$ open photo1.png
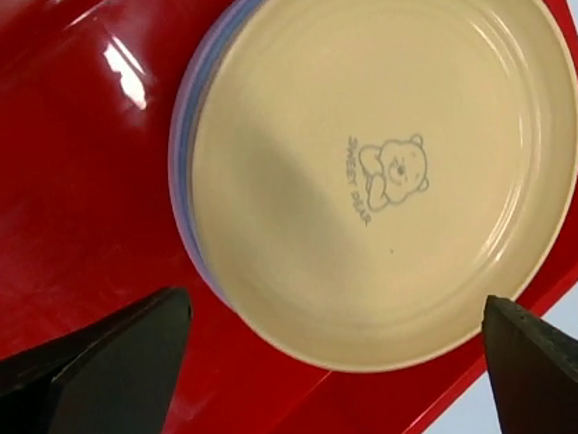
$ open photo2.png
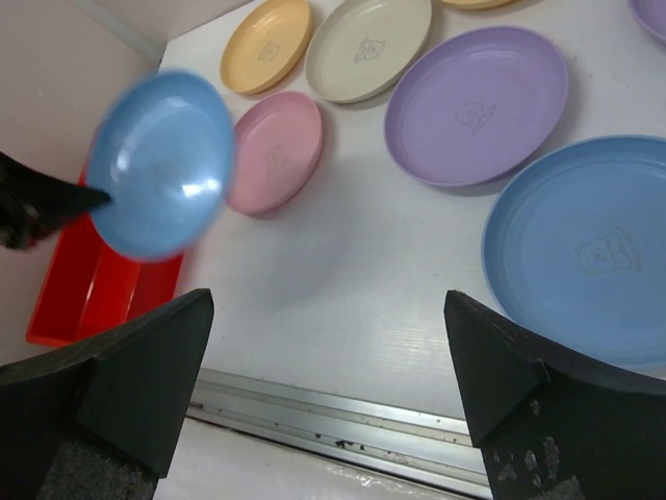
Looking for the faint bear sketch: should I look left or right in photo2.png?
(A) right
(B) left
A

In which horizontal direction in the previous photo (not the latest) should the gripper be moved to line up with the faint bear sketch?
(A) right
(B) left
A

